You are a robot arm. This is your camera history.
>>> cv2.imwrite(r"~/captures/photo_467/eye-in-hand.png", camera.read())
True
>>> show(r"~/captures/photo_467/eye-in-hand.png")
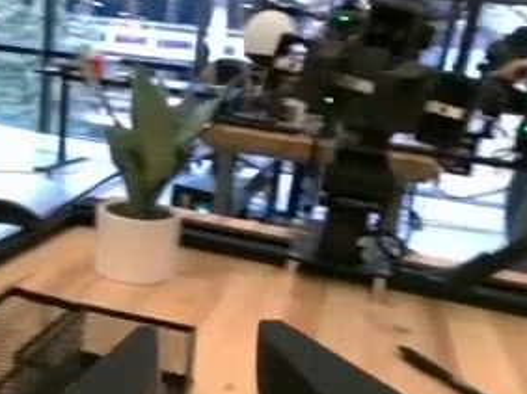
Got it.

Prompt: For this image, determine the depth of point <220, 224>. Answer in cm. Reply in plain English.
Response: Along the camera's viewing axis, point <220, 224> is 86.8 centimeters out.

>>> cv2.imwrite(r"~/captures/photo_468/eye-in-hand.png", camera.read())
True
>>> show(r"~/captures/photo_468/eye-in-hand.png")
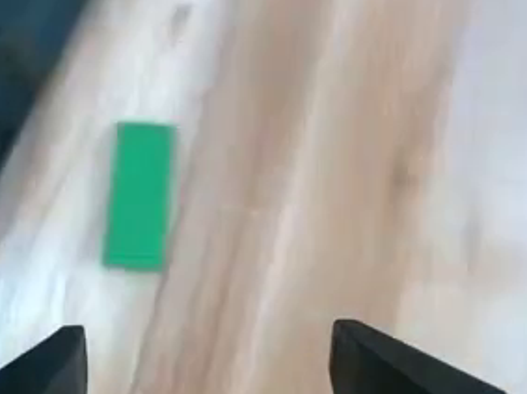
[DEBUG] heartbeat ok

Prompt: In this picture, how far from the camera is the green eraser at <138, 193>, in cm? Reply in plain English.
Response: Seen from the camera, the green eraser at <138, 193> lies at a depth of 19.2 centimeters.

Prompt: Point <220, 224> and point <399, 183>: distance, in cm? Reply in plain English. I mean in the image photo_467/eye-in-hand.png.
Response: Point <399, 183> lies at a distance from point <220, 224> of about 25.2 centimeters.

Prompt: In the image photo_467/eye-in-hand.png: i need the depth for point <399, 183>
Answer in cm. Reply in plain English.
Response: Point <399, 183> is at a depth of 75.6 centimeters.

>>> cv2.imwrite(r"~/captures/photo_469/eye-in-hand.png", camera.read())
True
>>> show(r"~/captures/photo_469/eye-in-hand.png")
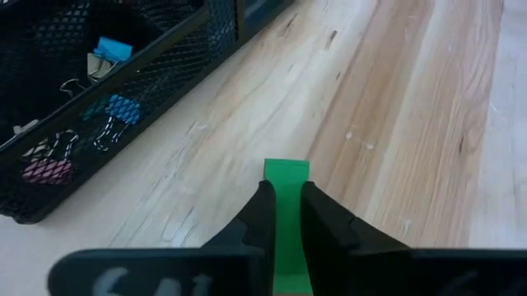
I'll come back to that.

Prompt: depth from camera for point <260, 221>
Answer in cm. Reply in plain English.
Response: The distance from the camera to point <260, 221> is 7.2 centimeters.

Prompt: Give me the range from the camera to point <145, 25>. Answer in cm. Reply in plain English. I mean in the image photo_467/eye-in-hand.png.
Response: The camera is separated from point <145, 25> by 413.9 centimeters.

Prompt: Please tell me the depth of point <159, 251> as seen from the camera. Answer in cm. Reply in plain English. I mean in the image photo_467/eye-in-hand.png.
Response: Along the camera's viewing axis, point <159, 251> is 64.0 centimeters out.

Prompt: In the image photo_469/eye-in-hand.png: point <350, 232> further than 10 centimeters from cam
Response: No

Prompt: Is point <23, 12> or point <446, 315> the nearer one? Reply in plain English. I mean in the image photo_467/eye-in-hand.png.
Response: Comparing point <23, 12> with point <446, 315>, the nearer to the camera is point <446, 315>.

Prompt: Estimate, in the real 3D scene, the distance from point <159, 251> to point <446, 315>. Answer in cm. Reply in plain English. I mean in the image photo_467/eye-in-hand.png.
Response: In the real scene, point <159, 251> and point <446, 315> are separated by 32.8 centimeters, point to point.

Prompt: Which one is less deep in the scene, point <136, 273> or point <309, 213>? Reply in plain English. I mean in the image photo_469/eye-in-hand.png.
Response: Of point <136, 273> and point <309, 213>, the camera is closer to point <136, 273>.

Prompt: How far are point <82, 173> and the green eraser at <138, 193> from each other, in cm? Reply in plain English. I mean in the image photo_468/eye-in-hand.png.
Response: The Euclidean distance from point <82, 173> to the green eraser at <138, 193> measures 2.1 centimeters.

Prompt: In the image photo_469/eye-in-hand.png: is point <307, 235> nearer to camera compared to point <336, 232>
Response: No

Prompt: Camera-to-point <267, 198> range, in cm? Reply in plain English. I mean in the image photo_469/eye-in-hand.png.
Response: From where the picture was taken, point <267, 198> is about 8.9 centimeters away.

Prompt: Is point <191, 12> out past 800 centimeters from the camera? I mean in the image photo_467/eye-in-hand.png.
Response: No

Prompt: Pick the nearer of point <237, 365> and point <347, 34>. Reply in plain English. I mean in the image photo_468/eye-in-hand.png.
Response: Of point <237, 365> and point <347, 34>, the lower depth value goes to point <237, 365>.

